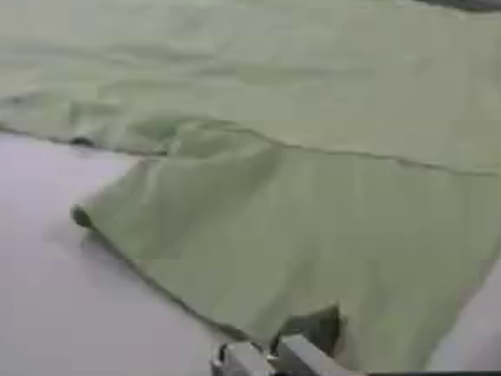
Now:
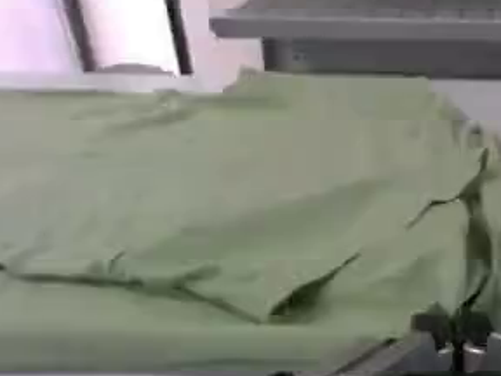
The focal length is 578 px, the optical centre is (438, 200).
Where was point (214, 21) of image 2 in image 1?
out of view
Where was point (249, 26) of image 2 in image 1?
out of view
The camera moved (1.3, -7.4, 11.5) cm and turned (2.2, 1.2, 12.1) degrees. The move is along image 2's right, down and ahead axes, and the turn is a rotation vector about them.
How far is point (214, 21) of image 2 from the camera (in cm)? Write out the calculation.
Same point in image 1: out of view, so can't triangulate
Estimated depth ≈ 110.2 cm
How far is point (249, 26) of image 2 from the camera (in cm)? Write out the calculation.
Same point in image 1: out of view, so can't triangulate
Estimated depth ≈ 109.1 cm
